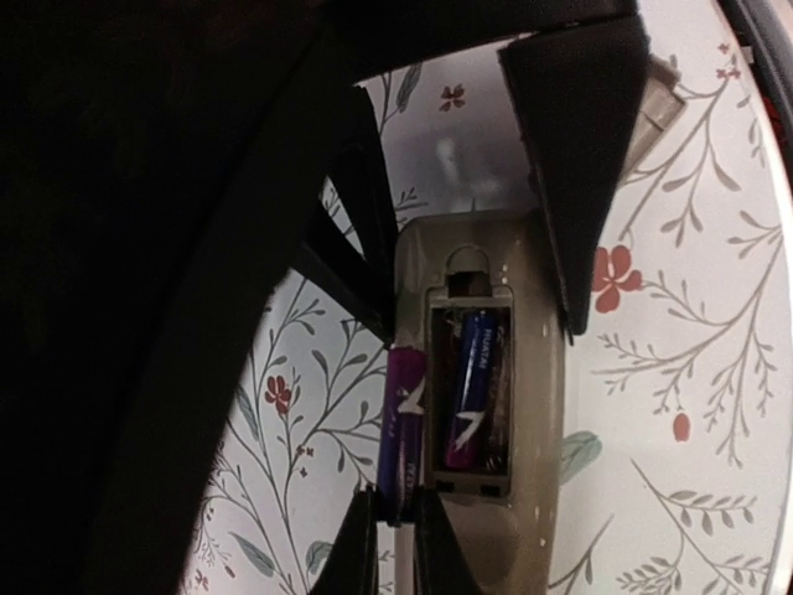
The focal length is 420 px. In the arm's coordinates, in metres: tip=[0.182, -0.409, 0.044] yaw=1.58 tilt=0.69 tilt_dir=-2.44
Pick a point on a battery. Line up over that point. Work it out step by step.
Battery: pixel (480, 325)
Going straight down, the gripper lands at: (395, 506)
Gap right in the image ≈ 0.014 m
Gap up in the image ≈ 0.044 m
Image right, in the arm's axes = (cos(yaw), sin(yaw)) = (cos(1.58), sin(1.58)) = (-0.009, 1.000)
Image up, in the arm's axes = (-sin(yaw), cos(yaw)) = (-1.000, -0.009)
Move = gap right · image right + gap up · image up = 0.014 · (-0.009, 1.000) + 0.044 · (-1.000, -0.009) = (-0.044, 0.014) m
Goal = tip + move = (0.182, -0.409) + (-0.044, 0.014) = (0.138, -0.395) m
Length of the move = √((-0.044)² + 0.014²) = 0.046 m
Lined up already (within 0.02 m)? 0.046 ≥ 0.02, so no
